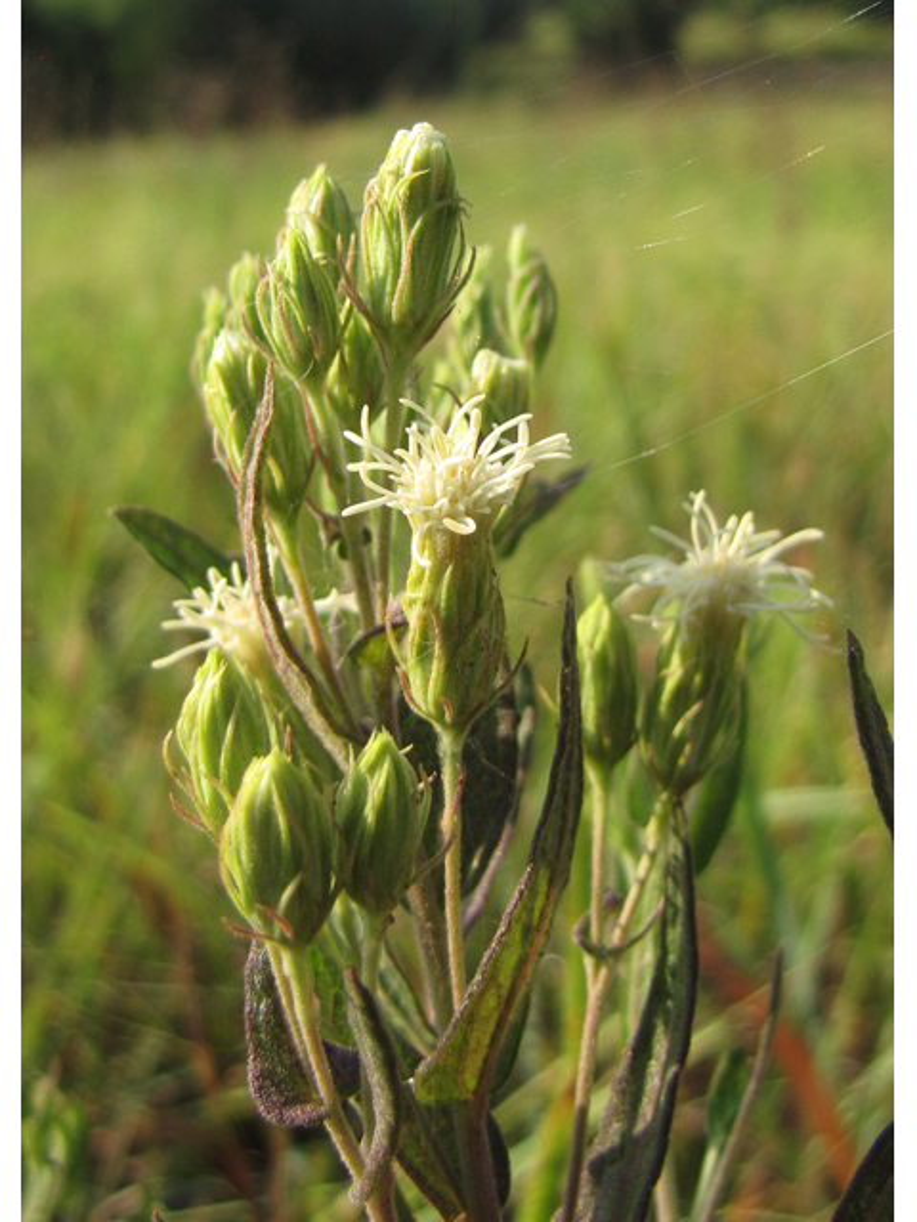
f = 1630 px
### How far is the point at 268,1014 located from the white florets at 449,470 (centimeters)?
Best guess: 3.7 cm.

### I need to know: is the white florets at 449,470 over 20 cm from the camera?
No

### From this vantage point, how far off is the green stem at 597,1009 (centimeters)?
Estimated at 11.2 cm.

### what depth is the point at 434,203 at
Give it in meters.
Roughly 0.100 m.

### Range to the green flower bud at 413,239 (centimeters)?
Depth: 10.0 cm.

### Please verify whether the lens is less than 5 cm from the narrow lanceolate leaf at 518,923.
No

